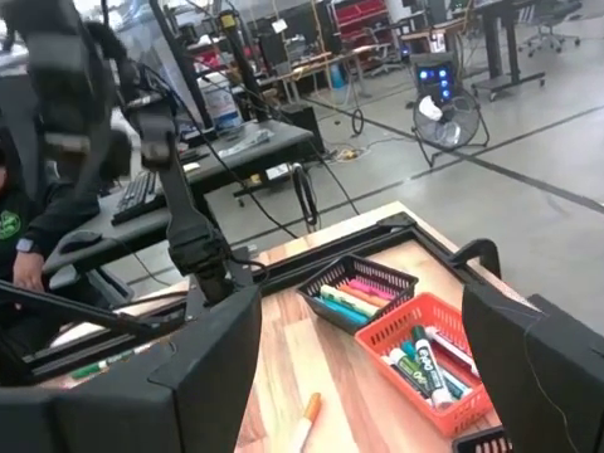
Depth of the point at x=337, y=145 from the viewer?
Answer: 4531 mm
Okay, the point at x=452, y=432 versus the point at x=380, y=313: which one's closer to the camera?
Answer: the point at x=452, y=432
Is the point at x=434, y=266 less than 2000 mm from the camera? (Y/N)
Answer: Y
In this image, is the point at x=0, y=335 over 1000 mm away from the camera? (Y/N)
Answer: N
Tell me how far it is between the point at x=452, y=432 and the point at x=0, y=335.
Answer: 689 mm
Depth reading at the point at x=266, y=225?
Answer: 3160 mm
